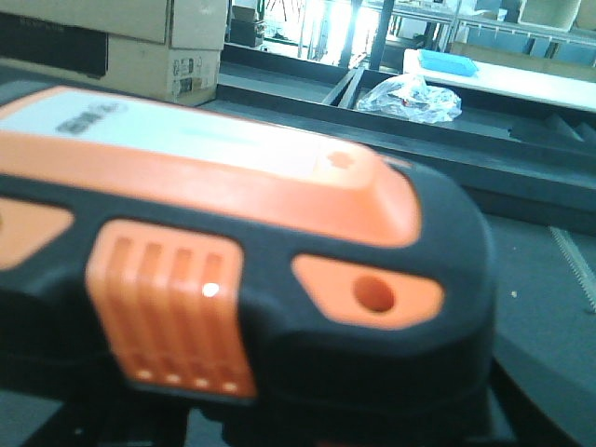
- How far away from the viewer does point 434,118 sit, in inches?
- 53.1 in
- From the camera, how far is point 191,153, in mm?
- 77 mm
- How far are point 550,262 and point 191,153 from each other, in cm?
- 68.6 cm
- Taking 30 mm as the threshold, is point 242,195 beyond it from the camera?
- yep
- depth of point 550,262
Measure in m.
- 0.648 m
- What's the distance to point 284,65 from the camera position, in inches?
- 65.1 in
